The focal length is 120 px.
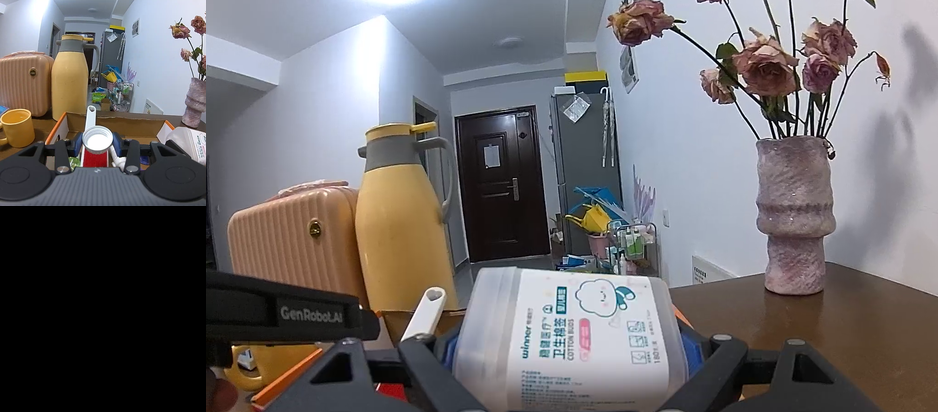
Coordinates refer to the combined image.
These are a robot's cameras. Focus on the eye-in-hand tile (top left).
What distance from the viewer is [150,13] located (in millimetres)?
1292

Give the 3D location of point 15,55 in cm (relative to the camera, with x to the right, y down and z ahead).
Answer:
(-37.0, -20.7, 37.5)

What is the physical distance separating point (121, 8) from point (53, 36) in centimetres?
229.6

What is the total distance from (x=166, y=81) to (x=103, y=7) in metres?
3.151

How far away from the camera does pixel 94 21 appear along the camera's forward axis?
372.9cm

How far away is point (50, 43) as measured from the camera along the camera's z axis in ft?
9.425

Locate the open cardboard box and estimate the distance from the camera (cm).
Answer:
(130,125), 35.9 cm

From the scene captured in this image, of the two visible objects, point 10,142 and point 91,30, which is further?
point 91,30

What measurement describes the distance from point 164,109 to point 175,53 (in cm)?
57.8

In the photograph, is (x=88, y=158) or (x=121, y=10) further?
(x=121, y=10)

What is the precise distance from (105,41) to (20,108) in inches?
110.30

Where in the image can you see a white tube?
[114, 154]

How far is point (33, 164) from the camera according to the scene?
5.5 centimetres

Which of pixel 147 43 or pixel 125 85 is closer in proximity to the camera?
pixel 147 43

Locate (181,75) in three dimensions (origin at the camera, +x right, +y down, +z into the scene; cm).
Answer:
(69.0, -24.8, 86.2)

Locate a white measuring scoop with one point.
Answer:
[97, 139]

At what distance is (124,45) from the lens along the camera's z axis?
2.707 meters

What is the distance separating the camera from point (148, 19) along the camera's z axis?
136.9cm

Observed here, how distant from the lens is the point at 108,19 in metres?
3.642

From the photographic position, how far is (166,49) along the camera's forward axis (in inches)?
41.57
